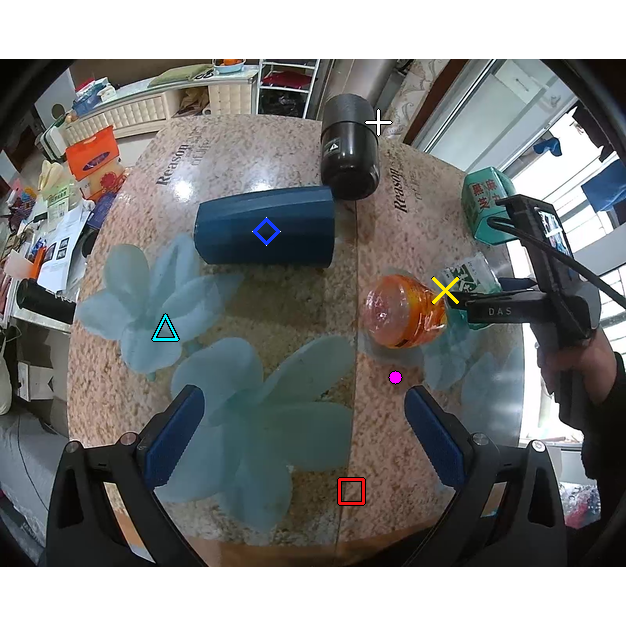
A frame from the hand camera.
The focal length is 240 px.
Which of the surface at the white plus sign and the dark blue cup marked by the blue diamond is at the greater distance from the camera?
The surface at the white plus sign.
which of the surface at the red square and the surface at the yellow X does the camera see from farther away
The surface at the yellow X.
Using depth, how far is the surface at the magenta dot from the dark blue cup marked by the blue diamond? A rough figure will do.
Approximately 183 mm.
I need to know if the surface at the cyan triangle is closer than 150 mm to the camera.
No.
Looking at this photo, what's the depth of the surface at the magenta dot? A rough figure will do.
Approximately 228 mm.
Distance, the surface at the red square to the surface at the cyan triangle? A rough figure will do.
Approximately 245 mm.
